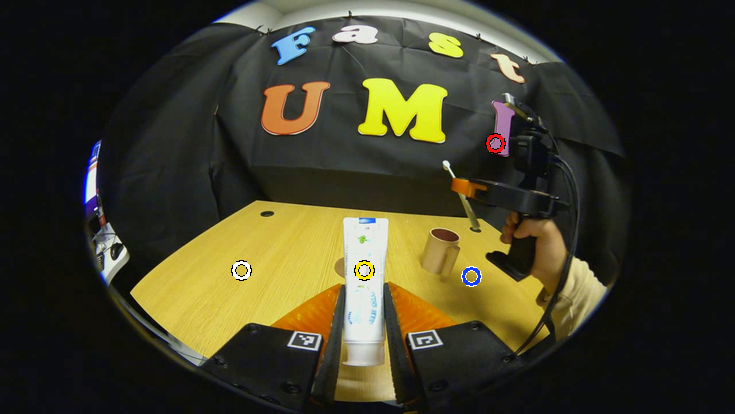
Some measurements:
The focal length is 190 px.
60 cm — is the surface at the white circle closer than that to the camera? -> Yes
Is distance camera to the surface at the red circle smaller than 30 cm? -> No
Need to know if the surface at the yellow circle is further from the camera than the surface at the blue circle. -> No
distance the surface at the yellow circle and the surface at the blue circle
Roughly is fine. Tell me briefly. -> That's roughly 38 cm.
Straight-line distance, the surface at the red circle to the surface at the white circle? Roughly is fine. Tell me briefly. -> Looks like 102 cm.
